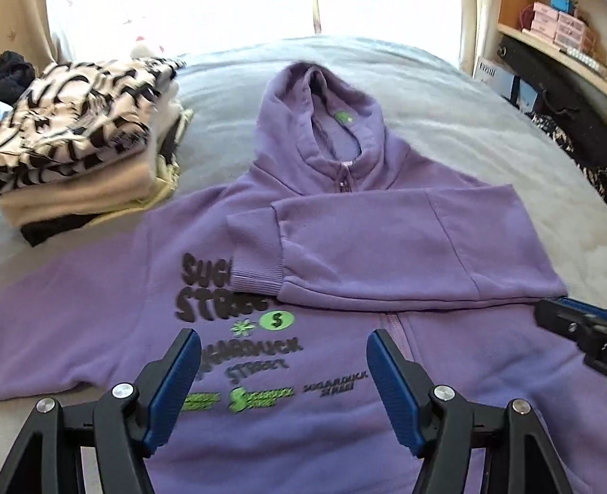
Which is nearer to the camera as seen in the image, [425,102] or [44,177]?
[44,177]

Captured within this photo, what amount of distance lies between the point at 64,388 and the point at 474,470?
1.122 ft

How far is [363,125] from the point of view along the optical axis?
41.4 cm

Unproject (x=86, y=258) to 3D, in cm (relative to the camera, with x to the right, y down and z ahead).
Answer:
(-25.3, 1.1, 26.8)

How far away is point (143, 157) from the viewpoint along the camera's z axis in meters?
0.30

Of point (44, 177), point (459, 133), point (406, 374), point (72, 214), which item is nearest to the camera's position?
point (406, 374)

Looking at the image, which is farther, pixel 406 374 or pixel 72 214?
pixel 72 214

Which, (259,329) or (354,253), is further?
(354,253)

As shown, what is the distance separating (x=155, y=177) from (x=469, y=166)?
1.523 feet

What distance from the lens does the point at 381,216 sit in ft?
0.99

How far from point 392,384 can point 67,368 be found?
0.853 ft

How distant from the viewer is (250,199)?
0.31 meters

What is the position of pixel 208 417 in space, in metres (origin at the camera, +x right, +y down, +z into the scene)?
(-0.066, 0.121, 0.172)

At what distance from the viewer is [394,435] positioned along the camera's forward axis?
168 millimetres

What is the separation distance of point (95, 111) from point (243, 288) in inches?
12.04

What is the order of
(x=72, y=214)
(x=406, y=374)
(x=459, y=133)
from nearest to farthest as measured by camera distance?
(x=406, y=374) < (x=72, y=214) < (x=459, y=133)

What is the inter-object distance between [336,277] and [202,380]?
0.464 ft

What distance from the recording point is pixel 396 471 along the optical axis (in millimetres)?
147

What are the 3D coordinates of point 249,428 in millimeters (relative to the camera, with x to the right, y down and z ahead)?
(-35, 126, 170)

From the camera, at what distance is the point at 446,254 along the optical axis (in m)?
0.27

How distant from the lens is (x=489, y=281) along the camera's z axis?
0.25 metres

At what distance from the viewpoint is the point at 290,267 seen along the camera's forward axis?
0.25 meters

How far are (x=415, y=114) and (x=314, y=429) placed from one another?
0.55 metres
